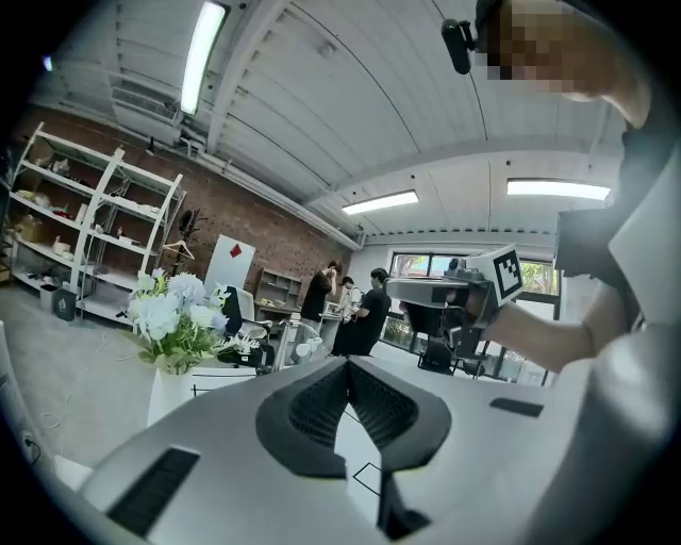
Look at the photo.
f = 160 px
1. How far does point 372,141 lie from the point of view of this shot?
About 1.48 m
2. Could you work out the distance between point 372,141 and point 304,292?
About 2.96 m
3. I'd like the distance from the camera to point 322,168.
About 2.13 m
